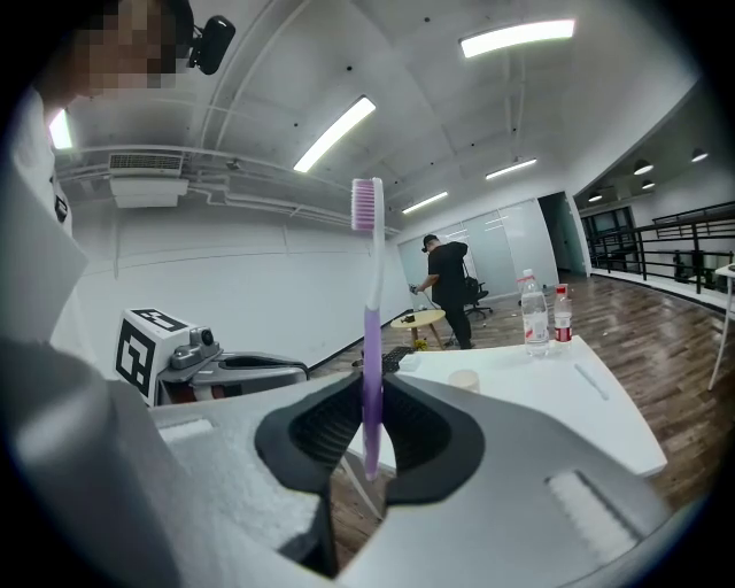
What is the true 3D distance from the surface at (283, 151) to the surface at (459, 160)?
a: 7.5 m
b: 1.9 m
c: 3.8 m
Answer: c
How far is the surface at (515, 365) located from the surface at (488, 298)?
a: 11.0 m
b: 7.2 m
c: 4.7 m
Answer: c
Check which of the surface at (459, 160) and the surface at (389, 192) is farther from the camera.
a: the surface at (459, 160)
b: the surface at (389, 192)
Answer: b
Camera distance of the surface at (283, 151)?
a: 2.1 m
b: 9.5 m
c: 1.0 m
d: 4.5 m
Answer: a
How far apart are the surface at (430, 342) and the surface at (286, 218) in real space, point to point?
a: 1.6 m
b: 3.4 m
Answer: b
